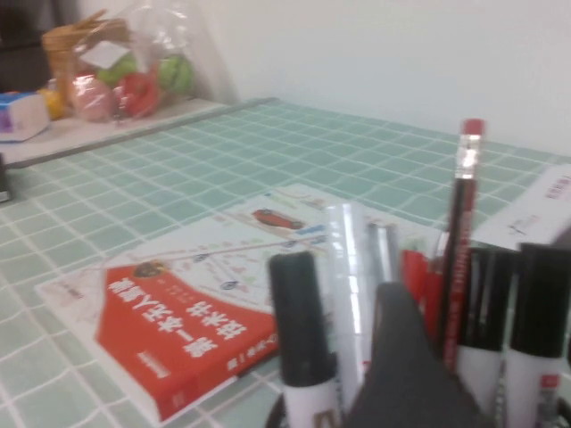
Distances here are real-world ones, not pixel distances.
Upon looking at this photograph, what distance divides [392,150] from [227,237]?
1.045 ft

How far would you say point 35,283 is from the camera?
0.463m

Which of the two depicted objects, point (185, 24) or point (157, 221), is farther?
point (185, 24)

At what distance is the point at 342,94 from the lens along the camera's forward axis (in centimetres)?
87.0

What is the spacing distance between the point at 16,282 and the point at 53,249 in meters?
0.060

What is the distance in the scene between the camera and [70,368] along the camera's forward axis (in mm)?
353

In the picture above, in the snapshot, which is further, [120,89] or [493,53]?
[120,89]

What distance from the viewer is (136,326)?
368mm

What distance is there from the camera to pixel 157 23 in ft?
4.023

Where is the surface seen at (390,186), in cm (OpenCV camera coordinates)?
(12.6, -3.7, 60.6)

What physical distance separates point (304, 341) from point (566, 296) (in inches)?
2.91

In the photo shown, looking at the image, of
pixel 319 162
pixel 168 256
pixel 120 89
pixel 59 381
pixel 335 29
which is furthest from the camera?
pixel 120 89

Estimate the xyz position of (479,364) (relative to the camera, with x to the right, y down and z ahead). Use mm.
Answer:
(59, 42, 158)

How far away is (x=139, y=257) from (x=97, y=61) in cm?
73.4

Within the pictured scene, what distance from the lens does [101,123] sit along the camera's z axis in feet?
3.319

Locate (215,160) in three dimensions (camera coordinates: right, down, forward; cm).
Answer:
(-8.7, -8.1, 74.2)

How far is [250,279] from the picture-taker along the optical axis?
0.420 metres

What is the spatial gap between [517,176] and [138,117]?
706mm

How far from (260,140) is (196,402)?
55.6cm

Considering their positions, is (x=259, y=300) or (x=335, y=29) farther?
(x=335, y=29)

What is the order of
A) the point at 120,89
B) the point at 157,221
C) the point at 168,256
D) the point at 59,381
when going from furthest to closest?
1. the point at 120,89
2. the point at 157,221
3. the point at 168,256
4. the point at 59,381

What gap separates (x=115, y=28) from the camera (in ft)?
3.708

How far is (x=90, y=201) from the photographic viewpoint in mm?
636
